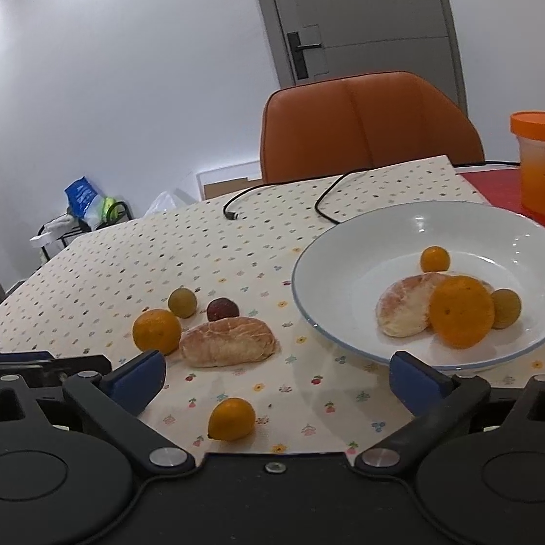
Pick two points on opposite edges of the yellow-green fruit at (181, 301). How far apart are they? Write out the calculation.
Real size ≈ 2.6 cm
Edge pixels: (170, 294), (195, 311)
Size in pixels = √((195 - 170)² + (311 - 294)²) = 30 px
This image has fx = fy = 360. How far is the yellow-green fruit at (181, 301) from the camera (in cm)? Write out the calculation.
Distance from the camera = focal length · real size / size in pixels = 360 · 2.6 / 30 = 31.2 cm
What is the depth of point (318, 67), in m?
1.46
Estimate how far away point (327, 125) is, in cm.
65.5
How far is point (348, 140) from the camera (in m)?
0.67
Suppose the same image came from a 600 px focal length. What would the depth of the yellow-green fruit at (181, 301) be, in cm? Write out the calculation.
Distance from the camera = focal length · real size / size in pixels = 600 · 2.6 / 30 = 52.0 cm
